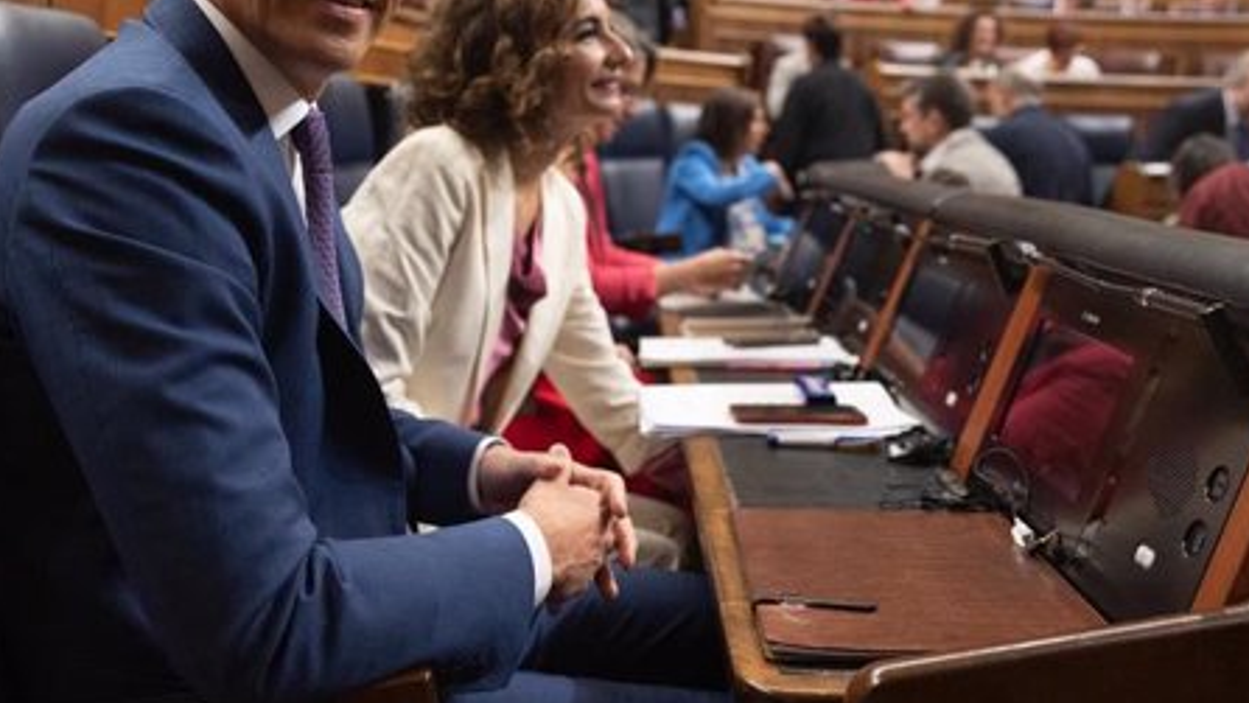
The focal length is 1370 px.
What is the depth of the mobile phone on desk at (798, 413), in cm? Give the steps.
Endpoints: (730, 413), (866, 415)
Actual span ~ 15.2 cm
Span in the image = sqrt((866 - 730)**2 + (415 - 413)**2) = 136 px
Distance from the camera = focal length * actual span / span in the image = 1370 * 15.2 / 136 = 153.1 cm
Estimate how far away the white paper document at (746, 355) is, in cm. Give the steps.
Endpoints: (636, 352), (851, 354)
Actual span ~ 31.0 cm
Span in the image = sqrt((851 - 636)**2 + (354 - 352)**2) = 215 px
Distance from the camera = focal length * actual span / span in the image = 1370 * 31.0 / 215 = 197.5 cm
